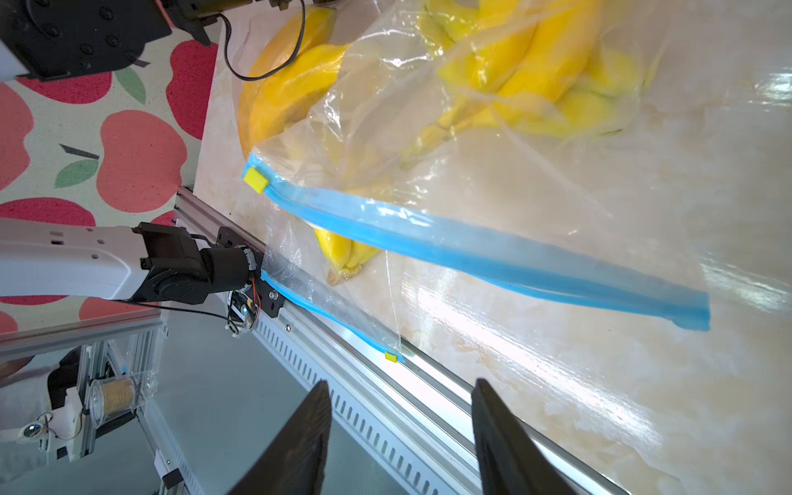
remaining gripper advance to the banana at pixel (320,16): 312 millimeters.
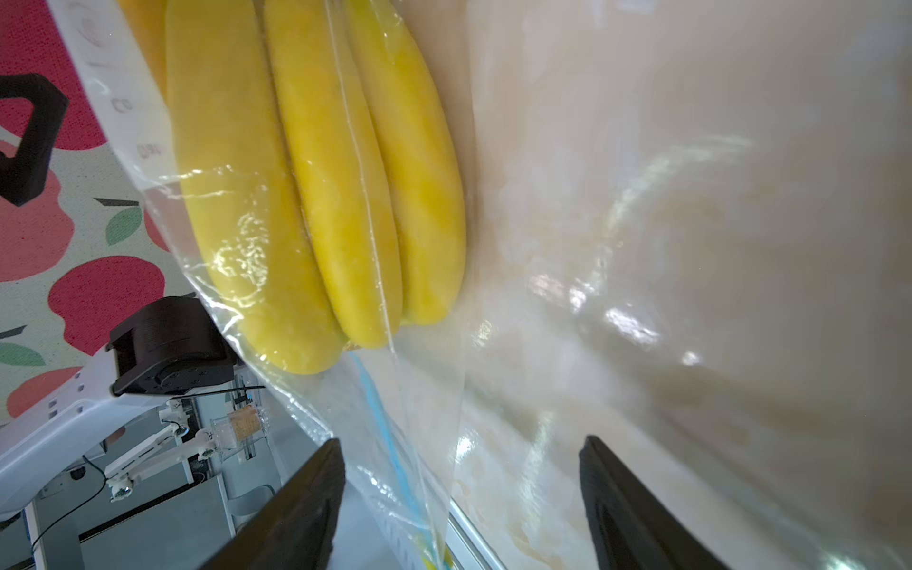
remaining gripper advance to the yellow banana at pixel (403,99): 65 millimeters.
